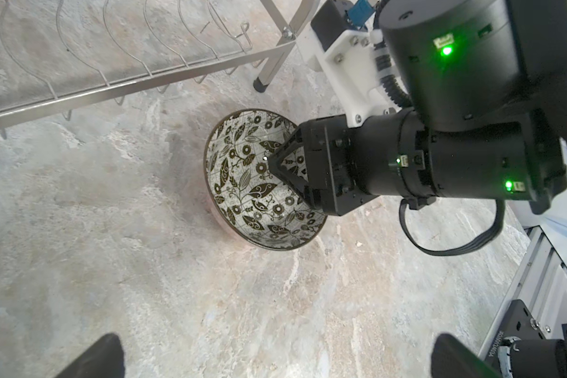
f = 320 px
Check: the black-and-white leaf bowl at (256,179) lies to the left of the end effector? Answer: Yes.
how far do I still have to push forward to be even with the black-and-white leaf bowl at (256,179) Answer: In the gripper's forward direction, the gap from the tips to the black-and-white leaf bowl at (256,179) measures 0.214 m.
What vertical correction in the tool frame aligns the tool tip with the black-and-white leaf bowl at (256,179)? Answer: The gripper's vertical error to the black-and-white leaf bowl at (256,179), expressed in its own frame, is 0.065 m down.
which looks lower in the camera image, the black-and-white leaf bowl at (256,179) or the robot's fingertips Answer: The robot's fingertips are lower in the camera image.
